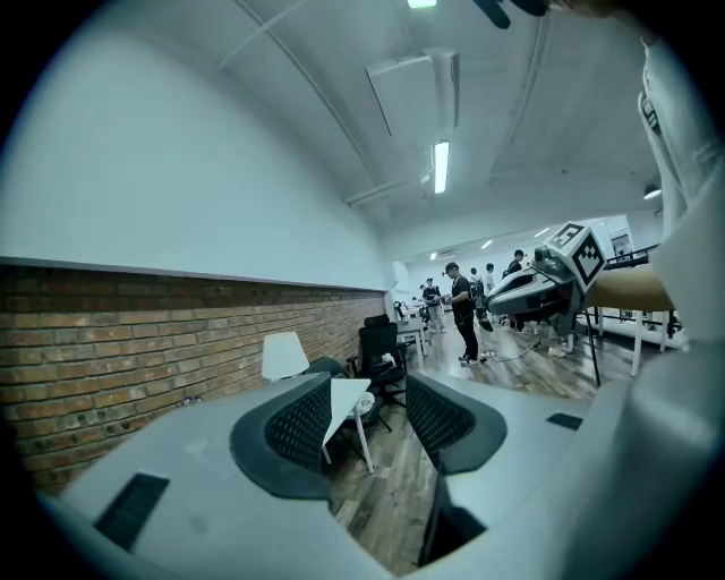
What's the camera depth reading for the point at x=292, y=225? 1.23 m
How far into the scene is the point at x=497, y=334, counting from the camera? 3.07 m
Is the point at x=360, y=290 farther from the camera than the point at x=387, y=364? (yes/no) yes
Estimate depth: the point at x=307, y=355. 1.30 m
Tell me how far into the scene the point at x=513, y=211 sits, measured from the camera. 2.91 m
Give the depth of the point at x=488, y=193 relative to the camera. 3.06 m
